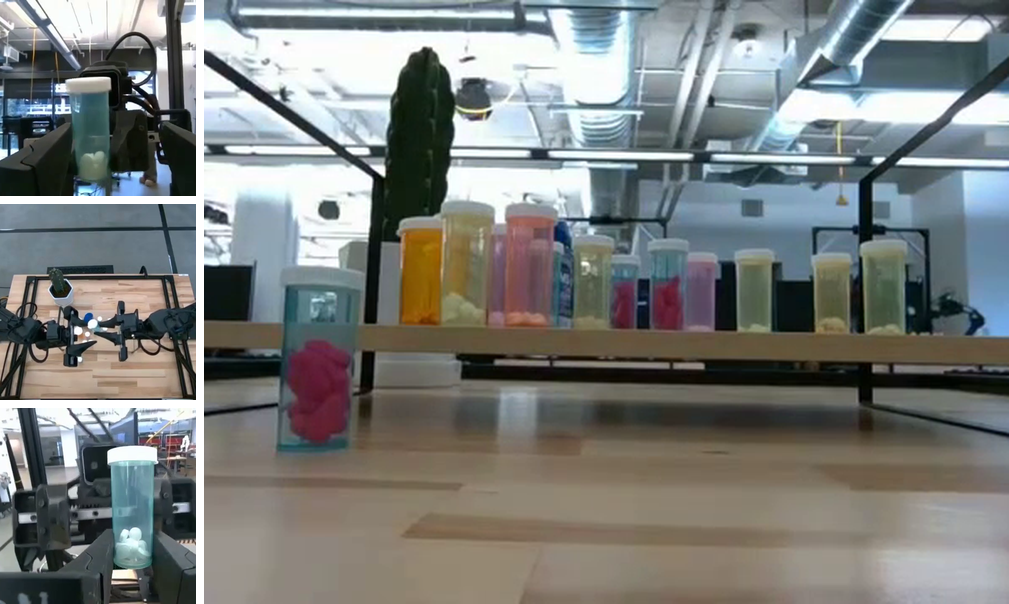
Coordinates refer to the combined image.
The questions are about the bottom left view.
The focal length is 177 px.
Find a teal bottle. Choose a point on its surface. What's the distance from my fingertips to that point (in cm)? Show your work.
Where the fingertips would meet: at (129, 537), depth ≈ 10.9 cm
Teal bottle: at (132, 506), depth ≈ 9.5 cm
Forward = object depth − fingertip depth = 9.5 − 10.9 = -1.4 cm
Right of the fingertips ≈ 0.0 cm
Down from the fingertips ≈ -1.9 cm
Distance = √(forward² + right² + down²) = √((-1.4)² + 0.0² + (-1.9)²) = 2.4 cm
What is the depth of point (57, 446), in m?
3.893
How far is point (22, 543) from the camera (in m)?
0.176
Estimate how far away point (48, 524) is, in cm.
16.1
